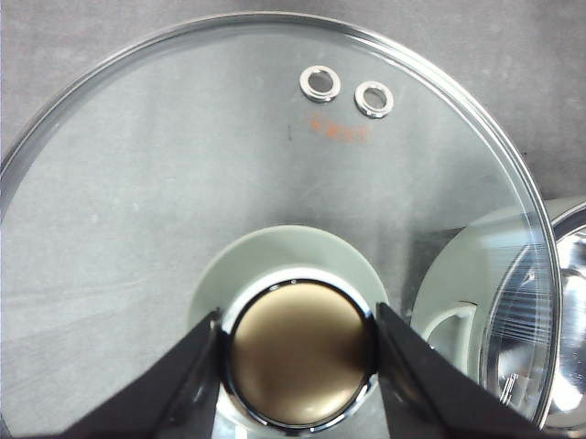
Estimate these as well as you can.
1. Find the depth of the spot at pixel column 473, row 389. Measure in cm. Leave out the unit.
7.3
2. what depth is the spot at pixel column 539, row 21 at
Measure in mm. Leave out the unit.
438
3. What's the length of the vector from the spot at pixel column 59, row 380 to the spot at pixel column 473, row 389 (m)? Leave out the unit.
0.387
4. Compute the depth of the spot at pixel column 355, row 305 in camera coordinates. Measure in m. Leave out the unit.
0.102
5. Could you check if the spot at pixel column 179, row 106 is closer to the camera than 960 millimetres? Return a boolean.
True
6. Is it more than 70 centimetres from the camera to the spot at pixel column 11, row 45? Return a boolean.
False
